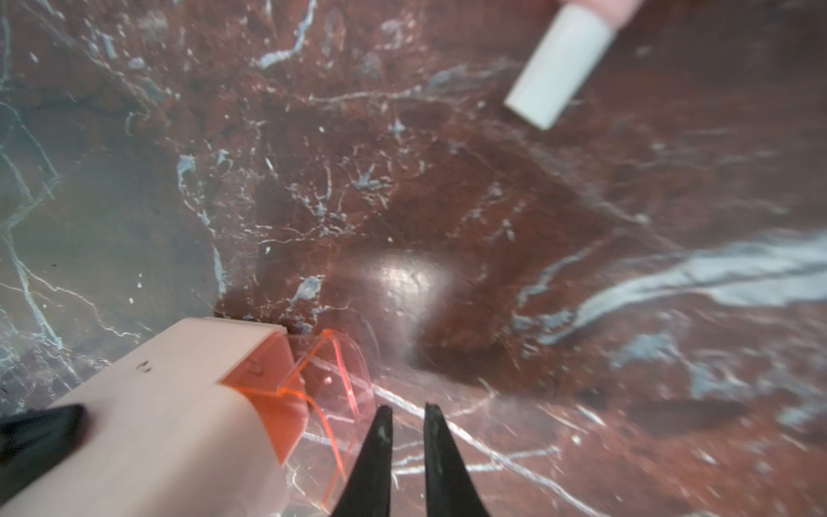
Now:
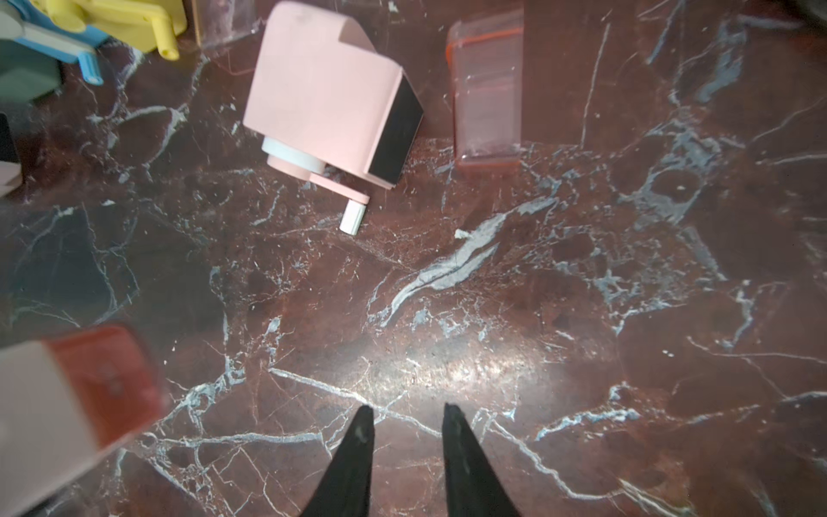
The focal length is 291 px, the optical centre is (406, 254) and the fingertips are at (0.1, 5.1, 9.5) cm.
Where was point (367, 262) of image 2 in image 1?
[548, 204]
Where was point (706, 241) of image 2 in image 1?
out of view
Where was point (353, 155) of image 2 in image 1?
out of view
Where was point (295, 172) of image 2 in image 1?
out of view
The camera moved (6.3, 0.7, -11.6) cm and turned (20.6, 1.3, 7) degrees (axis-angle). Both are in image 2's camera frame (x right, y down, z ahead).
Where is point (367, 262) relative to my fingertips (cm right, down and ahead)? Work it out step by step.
Match in image 1: (548, 204)
Lens distortion: small
Without the rotation = (548, 204) rotated by (-20.6, -1.3, -7) degrees = (538, 293)
Disparity in x = 538 - 367 = 171 px
Pixels from centre = 538 - 406 = 132 px
Depth = (focal length · move right - pixels from centre · move ahead) / disparity = (291 · 6.3 - 132 · (-11.6)) / 171 = (1833.3 - (-1531.2)) / 171 = 3364.5 / 171 = 19.7 cm
Right of the camera = (x - centre x) · depth / focal length = (367 - 406) · 19.7 / 291 = -2.6 cm
Down from the camera = (y - centre y) · depth / focal length = (262 - 254) · 19.7 / 291 = 0.5 cm
Offset = (right, down, depth) - fingertips = (-2.6, 0.5, 19.7) - (0.1, 5.1, 9.5) = (-2.7, -4.6, 10.2) cm
Between the fingers? no
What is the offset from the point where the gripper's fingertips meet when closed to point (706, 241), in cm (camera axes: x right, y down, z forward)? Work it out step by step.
Match in image 1: out of view, so can't triangulate
Depth by eye ≈ 15.0 cm
Right of the camera = (x - centre x) · depth / focal length = (706 - 406) · 15.0 / 291 = 15.5 cm
Down from the camera = (y - centre y) · depth / focal length = (241 - 254) · 15.0 / 291 = -0.7 cm
Offset = (right, down, depth) - fingertips = (15.5, -0.7, 15.0) - (0.1, 5.1, 9.5) = (15.4, -5.8, 5.5) cm
Between the fingers? no
